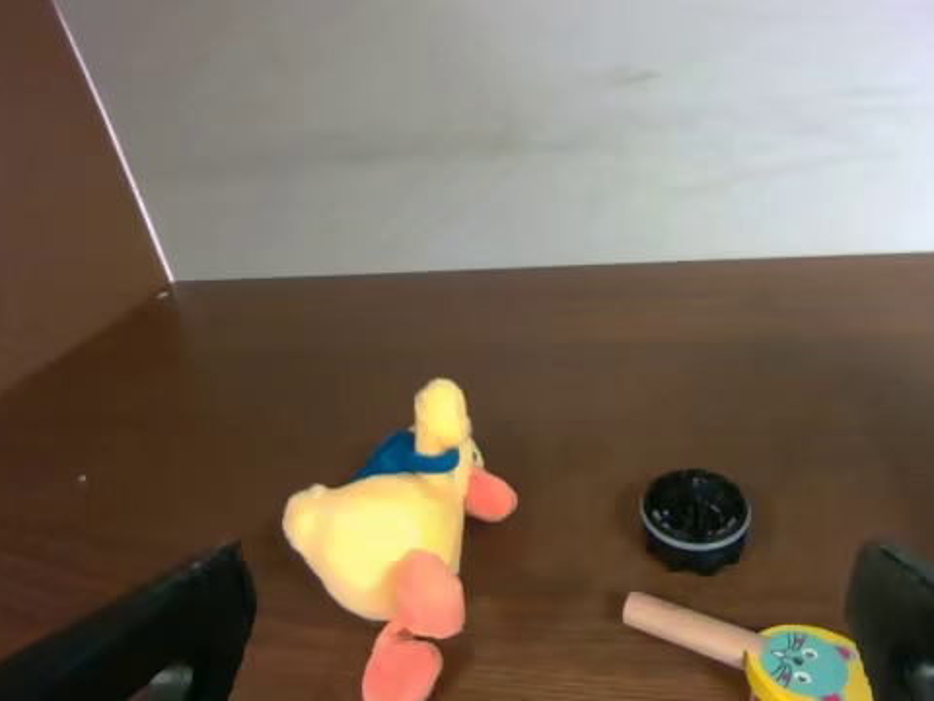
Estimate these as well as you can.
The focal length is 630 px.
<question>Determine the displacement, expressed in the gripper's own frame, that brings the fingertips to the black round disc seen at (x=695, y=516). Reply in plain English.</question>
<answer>In the end effector's frame, the offset from the fingertips to the black round disc seen at (x=695, y=516) is 68 millimeters right, 132 millimeters down and 167 millimeters forward.</answer>
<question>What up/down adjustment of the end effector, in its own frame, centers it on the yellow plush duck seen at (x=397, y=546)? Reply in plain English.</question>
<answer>The TCP, moving up or down in the tool frame to center on the yellow plush duck seen at (x=397, y=546), needs to go 119 millimeters down.</answer>
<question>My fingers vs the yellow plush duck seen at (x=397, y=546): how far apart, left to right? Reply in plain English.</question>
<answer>The side offset from the fingertips to the yellow plush duck seen at (x=397, y=546) works out to 66 millimeters left.</answer>
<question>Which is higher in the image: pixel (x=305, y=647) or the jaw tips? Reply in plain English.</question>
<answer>The jaw tips are higher in the image.</answer>
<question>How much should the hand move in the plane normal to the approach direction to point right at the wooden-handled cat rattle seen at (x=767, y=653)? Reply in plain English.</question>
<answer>To line the gripper up with the wooden-handled cat rattle seen at (x=767, y=653) in its own frame, it should move 82 millimeters right and 139 millimeters down.</answer>
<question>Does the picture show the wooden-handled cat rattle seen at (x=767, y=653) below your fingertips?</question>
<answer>Yes.</answer>
